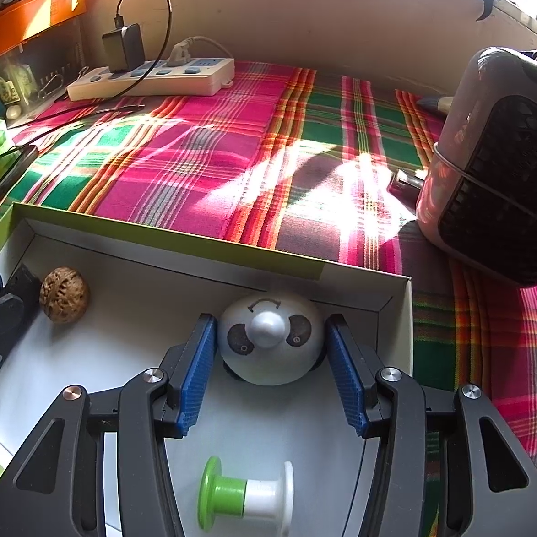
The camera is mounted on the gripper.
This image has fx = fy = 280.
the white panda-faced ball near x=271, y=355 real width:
44 mm.
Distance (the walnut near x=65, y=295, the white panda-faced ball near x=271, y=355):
104 mm.
